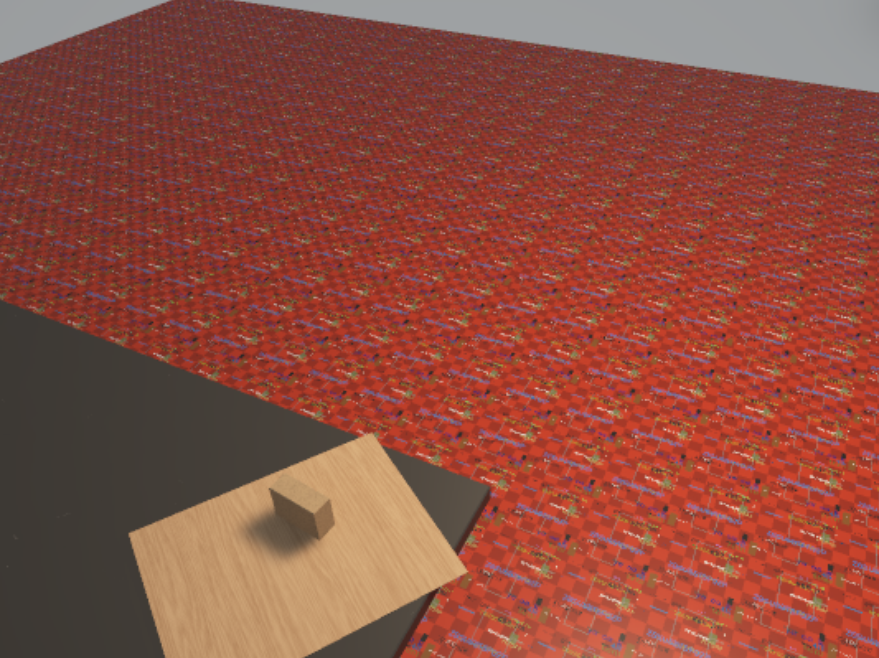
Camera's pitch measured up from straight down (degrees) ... 52
